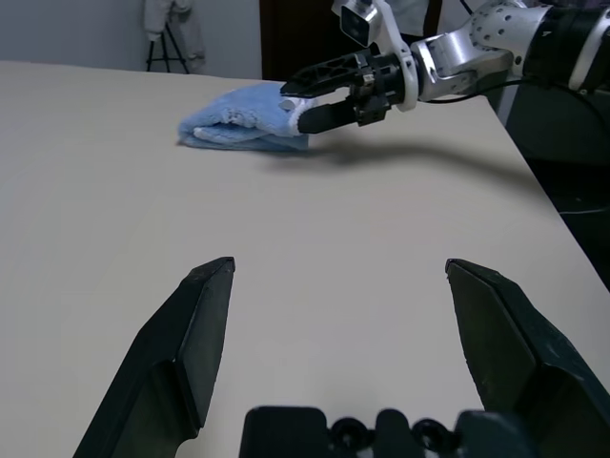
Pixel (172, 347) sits 7.5 centimetres from the camera.
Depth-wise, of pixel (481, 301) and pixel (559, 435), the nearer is pixel (559, 435).
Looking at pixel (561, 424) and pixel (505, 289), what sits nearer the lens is pixel (561, 424).
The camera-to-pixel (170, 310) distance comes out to 8.6 centimetres.
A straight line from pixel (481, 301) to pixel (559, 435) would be 3.3 centimetres long.
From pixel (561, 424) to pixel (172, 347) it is 7.7 centimetres.
